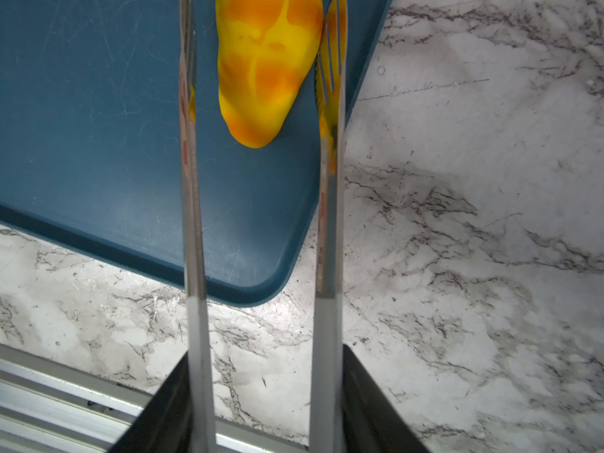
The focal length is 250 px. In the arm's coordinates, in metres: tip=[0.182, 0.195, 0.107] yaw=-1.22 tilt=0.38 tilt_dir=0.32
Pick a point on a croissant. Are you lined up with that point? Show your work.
Croissant: pixel (266, 69)
Going straight down, the gripper lands at: (266, 280)
Error right in the image: about -0.001 m
Error up in the image: about 0.123 m
Image right, in the arm's axes = (cos(yaw), sin(yaw)) = (cos(-1.22), sin(-1.22)) = (0.344, -0.939)
Image up, in the arm's axes = (-sin(yaw), cos(yaw)) = (0.939, 0.344)
Move = error right * image right + error up * image up = -0.001 * (0.344, -0.939) + 0.123 * (0.939, 0.344) = (0.115, 0.043) m
Goal = tip + move = (0.182, 0.195) + (0.115, 0.043) = (0.297, 0.238) m
Distance to move = sqrt(0.115^2 + 0.043^2) = 0.123 m
Lined up (within 0.02 m)? 0.123 >= 0.02, so no
